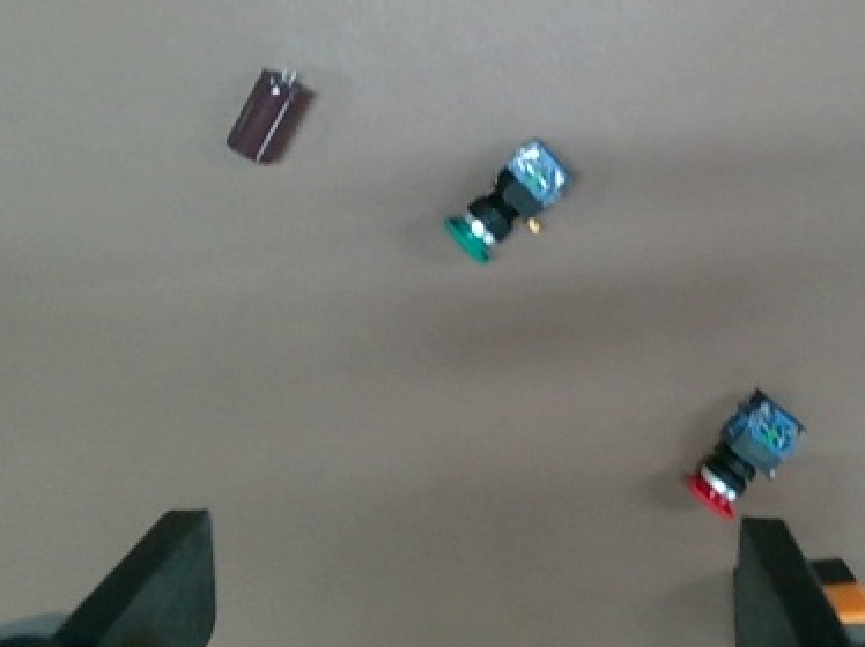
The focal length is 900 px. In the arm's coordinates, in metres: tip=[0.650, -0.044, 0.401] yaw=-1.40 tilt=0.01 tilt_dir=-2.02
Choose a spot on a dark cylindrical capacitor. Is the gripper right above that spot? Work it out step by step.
Dark cylindrical capacitor: pixel (276, 102)
Where the gripper would land: (510, 230)
Offset right in the picture ≈ -0.135 m
Offset up in the picture ≈ 0.078 m
Picture right, in the arm's axes = (cos(yaw), sin(yaw)) = (cos(-1.40), sin(-1.40)) = (0.170, -0.985)
Picture up, in the arm's axes = (-sin(yaw), cos(yaw)) = (0.985, 0.170)
Move = offset right × picture right + offset up × picture up = -0.135 × (0.170, -0.985) + 0.078 × (0.985, 0.170) = (0.054, 0.146) m
Goal = tip + move = (0.650, -0.044) + (0.054, 0.146) = (0.704, 0.102) m
Distance to move = √(0.054² + 0.146²) = 0.156 m
Lined up (within 0.02 m)? 0.156 ≥ 0.02, so no
